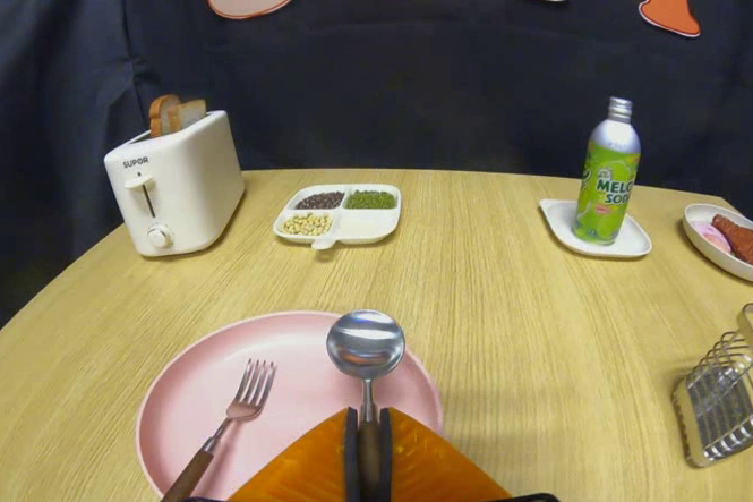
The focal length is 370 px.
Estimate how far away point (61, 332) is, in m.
0.31
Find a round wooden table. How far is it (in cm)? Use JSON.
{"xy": [518, 347], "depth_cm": 28.0}
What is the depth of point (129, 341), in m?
0.31
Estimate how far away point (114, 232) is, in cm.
53.1
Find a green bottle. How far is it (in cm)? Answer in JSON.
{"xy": [608, 173], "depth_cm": 33.5}
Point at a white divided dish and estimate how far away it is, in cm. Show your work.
Location: (339, 214)
Edge pixels: (277, 219), (400, 213)
Size in the image = sqrt((400 - 277)**2 + (219 - 213)**2) = 123 px
Physical size ~ 16.4 cm
Distance from the camera = focal length * physical size / size in the image = 370 * 16.4 / 123 = 49.3 cm
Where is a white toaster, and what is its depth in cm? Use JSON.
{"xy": [176, 186], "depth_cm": 38.3}
